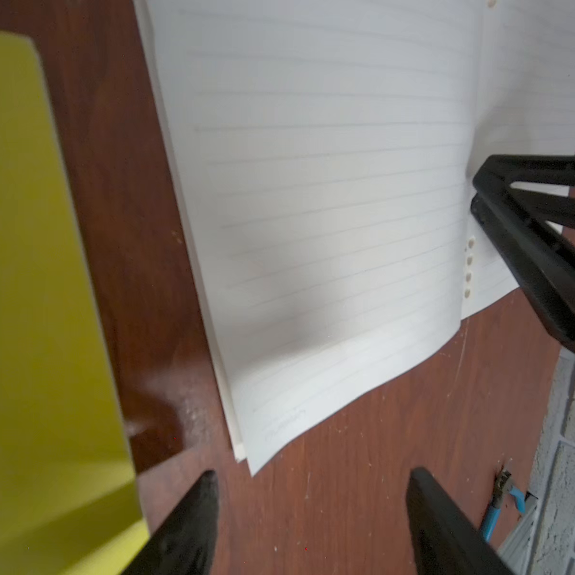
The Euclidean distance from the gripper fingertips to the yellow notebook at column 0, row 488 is 0.077 metres.
